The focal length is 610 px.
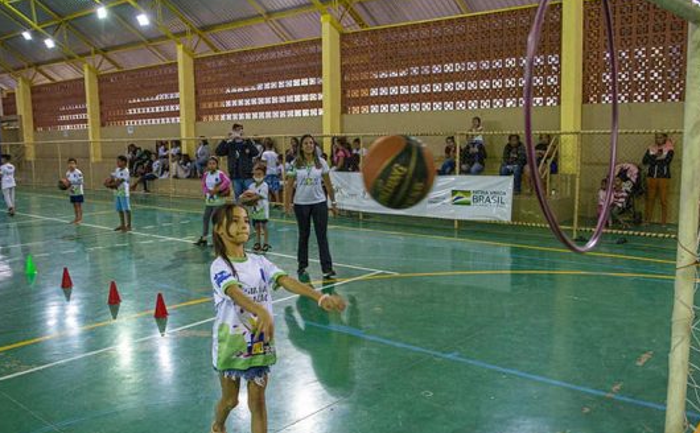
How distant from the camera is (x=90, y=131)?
30936 mm

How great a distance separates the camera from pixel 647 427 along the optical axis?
4514mm

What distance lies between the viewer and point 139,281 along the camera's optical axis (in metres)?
9.67

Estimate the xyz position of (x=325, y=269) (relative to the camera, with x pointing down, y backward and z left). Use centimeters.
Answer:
(84, -947, 38)

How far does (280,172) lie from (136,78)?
13482mm

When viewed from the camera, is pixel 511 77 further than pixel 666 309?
Yes

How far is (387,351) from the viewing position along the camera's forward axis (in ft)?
20.5

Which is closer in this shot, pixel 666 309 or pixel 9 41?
pixel 666 309

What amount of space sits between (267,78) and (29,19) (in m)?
13.0

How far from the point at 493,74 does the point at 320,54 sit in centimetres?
682

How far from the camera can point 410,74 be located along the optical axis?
19732mm

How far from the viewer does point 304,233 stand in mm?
9508

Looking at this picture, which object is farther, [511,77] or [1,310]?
[511,77]

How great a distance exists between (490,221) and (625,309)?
670 centimetres

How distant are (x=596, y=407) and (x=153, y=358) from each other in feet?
13.9

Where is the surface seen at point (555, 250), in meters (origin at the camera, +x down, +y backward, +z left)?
(0.67, -11.89, -4.04)

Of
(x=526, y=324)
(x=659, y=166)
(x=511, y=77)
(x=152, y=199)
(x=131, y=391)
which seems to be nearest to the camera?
(x=131, y=391)

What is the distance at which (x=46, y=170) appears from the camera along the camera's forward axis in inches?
1364

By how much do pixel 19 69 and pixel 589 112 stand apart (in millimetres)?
32163

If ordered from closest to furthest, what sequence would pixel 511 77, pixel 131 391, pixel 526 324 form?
pixel 131 391
pixel 526 324
pixel 511 77

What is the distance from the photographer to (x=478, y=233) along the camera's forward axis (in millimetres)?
14247

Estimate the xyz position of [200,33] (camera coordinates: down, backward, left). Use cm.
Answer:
(-741, -2486, 608)

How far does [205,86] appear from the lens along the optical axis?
26163mm
